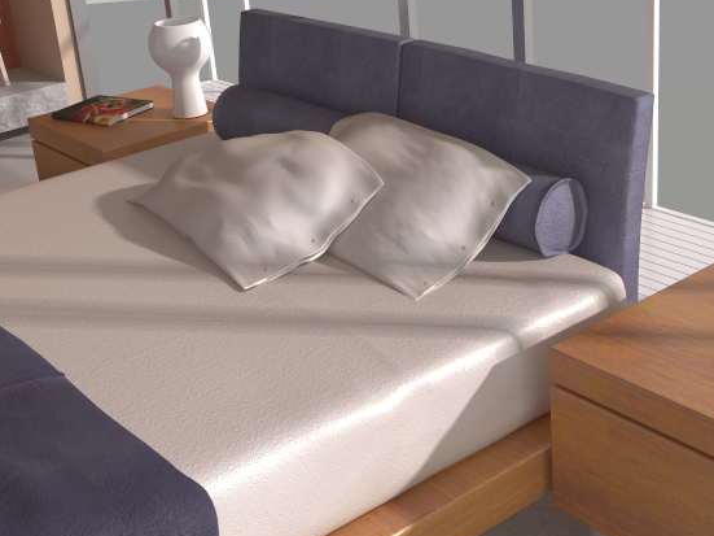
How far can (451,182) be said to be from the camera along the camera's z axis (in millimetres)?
2760

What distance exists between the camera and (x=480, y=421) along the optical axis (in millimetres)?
2413

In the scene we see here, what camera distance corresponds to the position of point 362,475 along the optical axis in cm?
224

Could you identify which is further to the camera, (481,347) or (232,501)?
(481,347)

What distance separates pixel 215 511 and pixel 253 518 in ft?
0.37

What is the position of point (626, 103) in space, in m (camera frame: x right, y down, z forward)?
(0.62, -0.38, 2.63)

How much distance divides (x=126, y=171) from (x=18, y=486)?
1766mm

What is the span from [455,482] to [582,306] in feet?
1.59

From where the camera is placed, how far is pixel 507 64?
293 cm

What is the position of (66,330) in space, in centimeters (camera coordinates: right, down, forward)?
(-65, 14, 260)

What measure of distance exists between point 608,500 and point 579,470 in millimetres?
84

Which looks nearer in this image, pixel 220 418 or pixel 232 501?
pixel 232 501

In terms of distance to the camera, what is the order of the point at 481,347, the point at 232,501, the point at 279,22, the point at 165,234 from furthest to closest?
the point at 279,22 → the point at 165,234 → the point at 481,347 → the point at 232,501

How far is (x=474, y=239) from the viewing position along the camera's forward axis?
8.85 ft

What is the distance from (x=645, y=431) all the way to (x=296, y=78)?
1.85 m

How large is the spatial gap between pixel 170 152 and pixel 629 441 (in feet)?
6.61

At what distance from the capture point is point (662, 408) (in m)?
2.14

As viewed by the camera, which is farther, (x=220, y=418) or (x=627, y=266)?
(x=627, y=266)

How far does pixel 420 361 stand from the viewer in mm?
2331

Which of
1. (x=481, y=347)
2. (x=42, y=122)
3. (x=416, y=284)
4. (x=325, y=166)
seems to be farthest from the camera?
(x=42, y=122)

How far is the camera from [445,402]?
2.33 metres

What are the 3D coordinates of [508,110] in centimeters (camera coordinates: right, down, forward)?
(39, -40, 291)

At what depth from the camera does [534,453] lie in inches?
97.1
